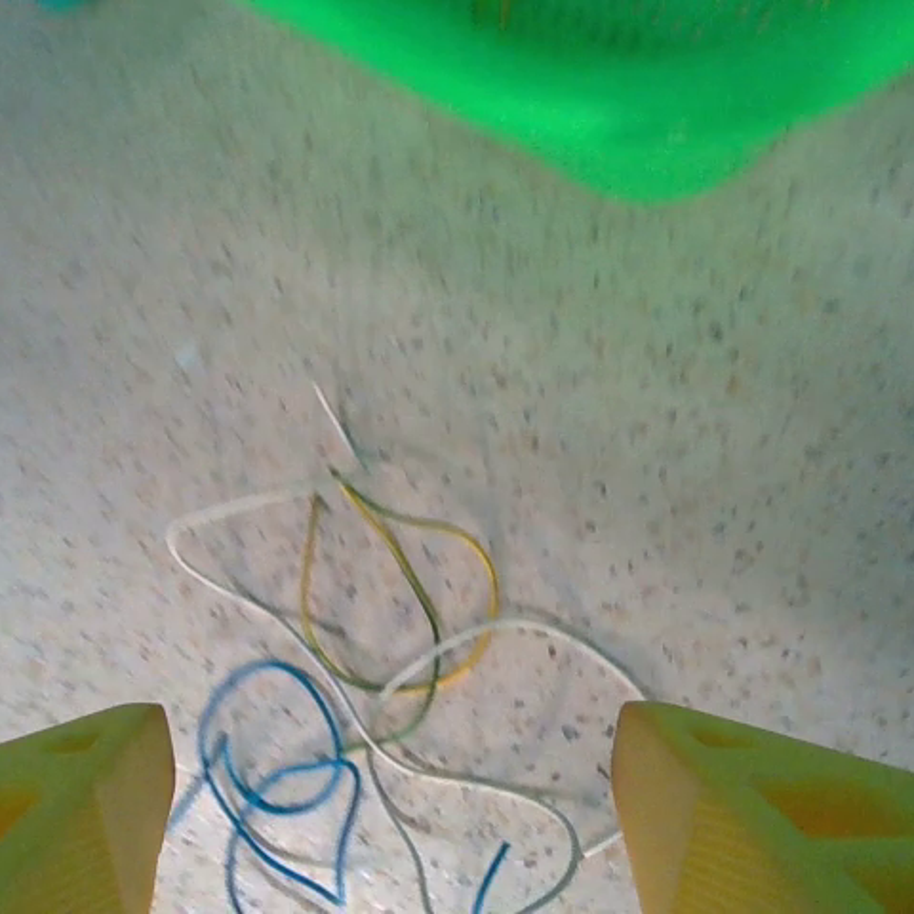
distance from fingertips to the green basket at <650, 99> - 0.104 m
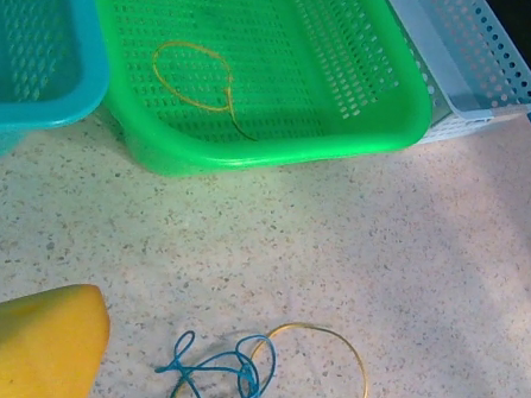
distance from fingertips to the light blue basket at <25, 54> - 0.282 m
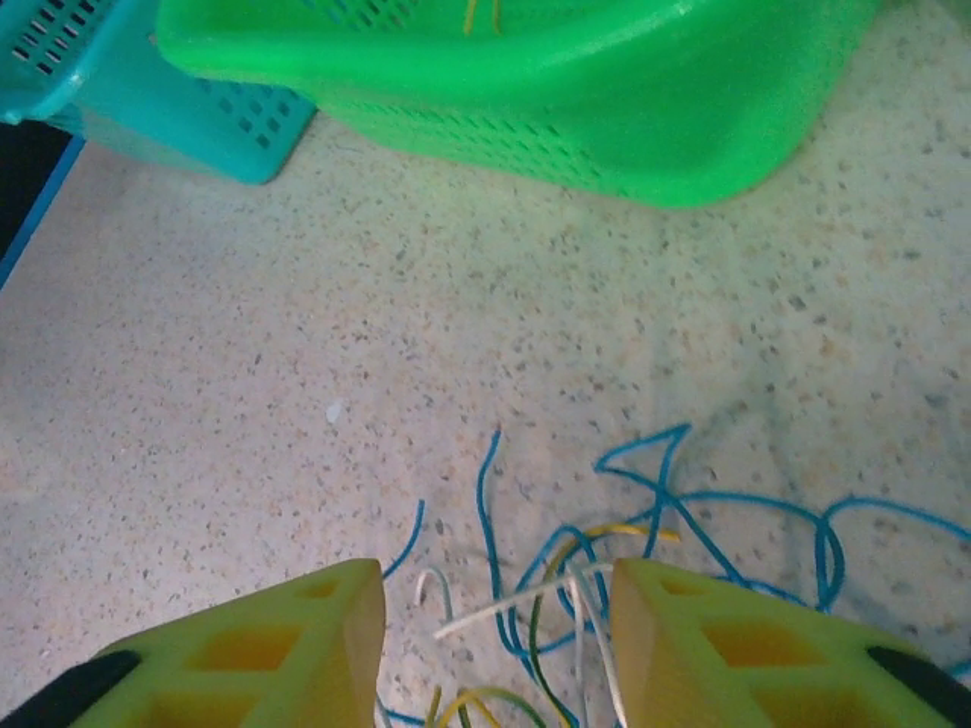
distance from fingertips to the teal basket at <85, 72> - 0.252 m
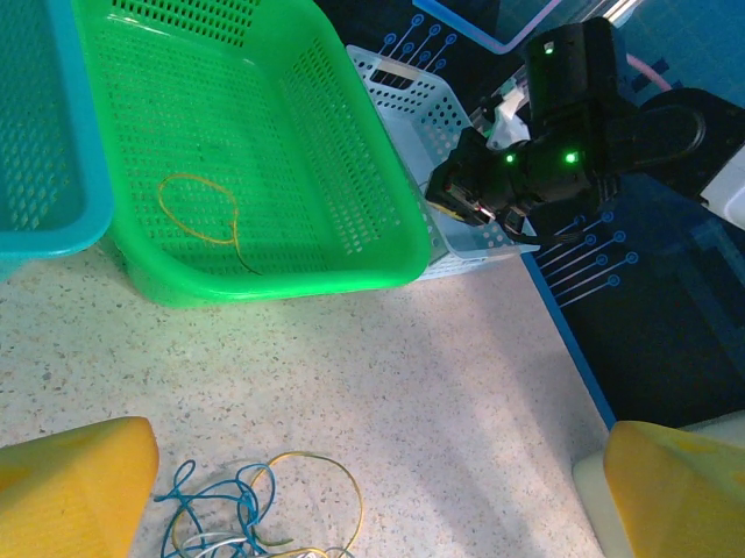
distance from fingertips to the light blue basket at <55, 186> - 0.246 m
